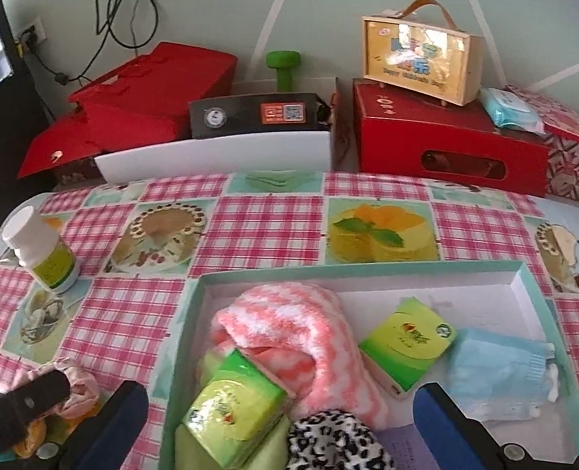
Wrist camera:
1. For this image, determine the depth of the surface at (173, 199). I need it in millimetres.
Close to 389 mm.
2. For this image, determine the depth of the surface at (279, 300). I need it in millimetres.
Close to 211 mm.
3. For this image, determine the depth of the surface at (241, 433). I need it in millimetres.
Close to 151 mm.
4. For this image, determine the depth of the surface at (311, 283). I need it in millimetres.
Close to 253 mm.
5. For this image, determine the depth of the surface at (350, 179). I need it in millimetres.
Close to 379 mm.
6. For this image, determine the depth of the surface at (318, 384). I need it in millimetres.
Close to 156 mm.
